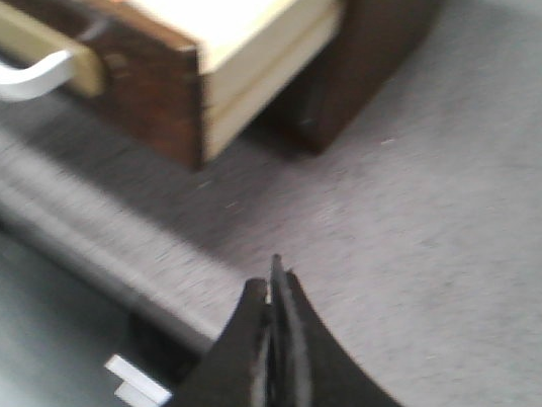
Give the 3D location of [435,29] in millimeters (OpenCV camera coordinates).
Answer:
(192, -203, 579)

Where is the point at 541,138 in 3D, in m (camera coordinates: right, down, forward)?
(0.253, -0.061, 0.471)

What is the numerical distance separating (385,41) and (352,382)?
0.393 m

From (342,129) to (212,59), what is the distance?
24.5 centimetres

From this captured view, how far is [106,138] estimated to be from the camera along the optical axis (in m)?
0.416

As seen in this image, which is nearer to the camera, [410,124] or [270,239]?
[270,239]

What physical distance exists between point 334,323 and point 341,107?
177mm

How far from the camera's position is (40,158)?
39.7cm

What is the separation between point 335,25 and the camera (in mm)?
333

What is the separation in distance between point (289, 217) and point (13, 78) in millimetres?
214

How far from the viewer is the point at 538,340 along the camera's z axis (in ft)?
1.106

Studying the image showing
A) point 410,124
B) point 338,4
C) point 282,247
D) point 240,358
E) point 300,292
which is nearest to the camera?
point 240,358

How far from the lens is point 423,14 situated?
1.614 feet

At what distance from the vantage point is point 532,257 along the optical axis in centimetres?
38.0

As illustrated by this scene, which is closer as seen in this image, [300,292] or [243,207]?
[300,292]

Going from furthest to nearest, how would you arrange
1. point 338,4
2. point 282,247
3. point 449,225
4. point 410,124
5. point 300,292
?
point 410,124
point 449,225
point 282,247
point 338,4
point 300,292

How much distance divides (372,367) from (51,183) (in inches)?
10.52

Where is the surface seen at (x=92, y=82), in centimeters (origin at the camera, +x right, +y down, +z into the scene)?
(-8.9, -6.0, 24.5)

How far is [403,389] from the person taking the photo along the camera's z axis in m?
0.308

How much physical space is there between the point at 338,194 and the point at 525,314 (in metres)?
0.154

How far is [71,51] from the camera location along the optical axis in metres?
0.236

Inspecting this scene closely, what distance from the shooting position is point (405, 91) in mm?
497

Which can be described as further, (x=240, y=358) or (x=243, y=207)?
(x=243, y=207)
